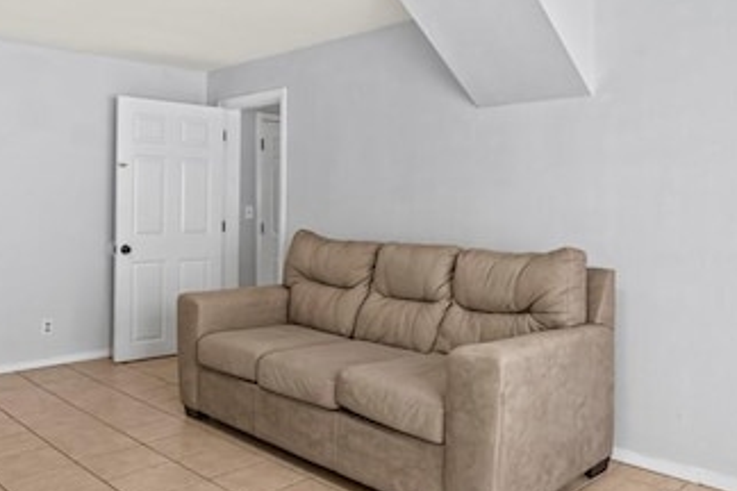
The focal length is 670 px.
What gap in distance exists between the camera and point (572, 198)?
323 cm

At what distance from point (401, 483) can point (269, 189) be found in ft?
13.5

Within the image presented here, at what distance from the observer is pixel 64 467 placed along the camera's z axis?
3236 mm

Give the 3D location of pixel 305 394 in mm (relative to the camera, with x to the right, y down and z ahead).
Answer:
(-257, 640, 2997)

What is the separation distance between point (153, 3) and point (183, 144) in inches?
65.5

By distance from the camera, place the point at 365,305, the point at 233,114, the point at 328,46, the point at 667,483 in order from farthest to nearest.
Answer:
the point at 233,114, the point at 328,46, the point at 365,305, the point at 667,483

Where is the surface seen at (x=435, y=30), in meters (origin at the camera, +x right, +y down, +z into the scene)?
(0.34, -1.08, 3.27)

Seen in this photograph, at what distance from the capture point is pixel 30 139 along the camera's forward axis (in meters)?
4.94

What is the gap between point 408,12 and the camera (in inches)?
138

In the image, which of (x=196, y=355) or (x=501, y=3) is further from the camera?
(x=196, y=355)

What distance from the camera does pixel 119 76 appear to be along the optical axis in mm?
5285

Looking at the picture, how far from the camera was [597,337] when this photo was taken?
279 cm

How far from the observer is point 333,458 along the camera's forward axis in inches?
115

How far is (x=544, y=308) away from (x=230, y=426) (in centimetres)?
176

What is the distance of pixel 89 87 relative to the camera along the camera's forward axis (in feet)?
16.9

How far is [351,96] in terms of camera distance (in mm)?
4456

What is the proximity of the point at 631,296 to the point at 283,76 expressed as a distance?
10.1ft

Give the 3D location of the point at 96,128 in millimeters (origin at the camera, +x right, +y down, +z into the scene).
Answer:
(-2001, -889, 5205)

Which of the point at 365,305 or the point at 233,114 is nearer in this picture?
the point at 365,305

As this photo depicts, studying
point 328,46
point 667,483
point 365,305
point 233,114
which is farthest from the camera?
point 233,114

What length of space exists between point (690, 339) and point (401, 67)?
2.31 meters

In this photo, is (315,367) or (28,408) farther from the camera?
(28,408)

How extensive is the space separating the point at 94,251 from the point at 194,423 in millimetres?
2068
